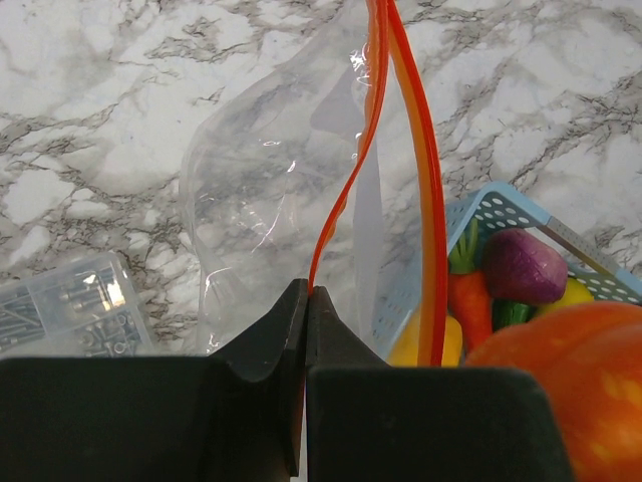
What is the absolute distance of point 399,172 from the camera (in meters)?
0.39

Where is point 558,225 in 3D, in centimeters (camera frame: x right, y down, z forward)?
(19.7, -1.7, 32.7)

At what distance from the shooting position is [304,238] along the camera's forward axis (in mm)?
376

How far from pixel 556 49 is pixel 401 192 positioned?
9.32 inches

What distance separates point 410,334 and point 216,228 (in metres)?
0.20

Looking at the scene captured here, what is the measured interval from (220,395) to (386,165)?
37.3cm

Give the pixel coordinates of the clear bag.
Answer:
(271, 201)

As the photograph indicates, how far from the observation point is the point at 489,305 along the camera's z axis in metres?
0.37

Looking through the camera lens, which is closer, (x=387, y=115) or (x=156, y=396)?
(x=156, y=396)

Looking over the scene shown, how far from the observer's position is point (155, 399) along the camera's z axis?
3.2 cm

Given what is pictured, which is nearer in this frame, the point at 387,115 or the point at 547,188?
the point at 387,115

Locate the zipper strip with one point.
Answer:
(431, 201)

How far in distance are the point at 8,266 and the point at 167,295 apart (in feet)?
0.44

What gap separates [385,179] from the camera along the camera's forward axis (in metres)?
0.39

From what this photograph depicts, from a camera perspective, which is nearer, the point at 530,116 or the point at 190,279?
the point at 190,279

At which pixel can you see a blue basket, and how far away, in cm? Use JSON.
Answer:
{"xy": [497, 216], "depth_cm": 35.5}

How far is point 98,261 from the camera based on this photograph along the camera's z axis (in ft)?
1.13

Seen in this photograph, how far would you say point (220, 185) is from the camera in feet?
1.19

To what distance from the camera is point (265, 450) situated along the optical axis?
6.2 cm

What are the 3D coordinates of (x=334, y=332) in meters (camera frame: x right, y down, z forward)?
(0.003, 0.021, 0.096)
